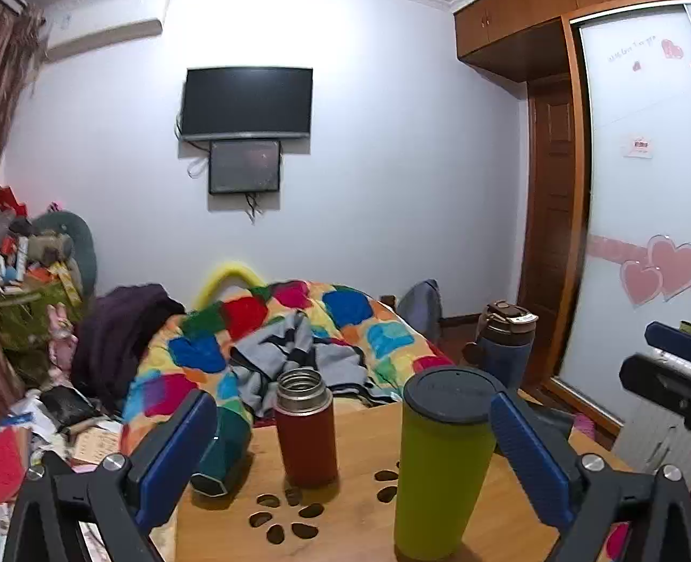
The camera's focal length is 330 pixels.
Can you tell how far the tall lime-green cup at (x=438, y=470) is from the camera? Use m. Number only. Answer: 0.17
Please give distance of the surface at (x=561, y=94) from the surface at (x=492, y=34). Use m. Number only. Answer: 0.74
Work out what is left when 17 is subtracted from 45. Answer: 28
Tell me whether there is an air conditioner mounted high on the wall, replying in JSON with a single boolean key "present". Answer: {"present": true}
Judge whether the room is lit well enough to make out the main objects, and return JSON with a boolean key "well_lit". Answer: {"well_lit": true}
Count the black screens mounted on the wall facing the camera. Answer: Two screens
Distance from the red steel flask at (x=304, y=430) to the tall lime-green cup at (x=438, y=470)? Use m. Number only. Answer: 0.15
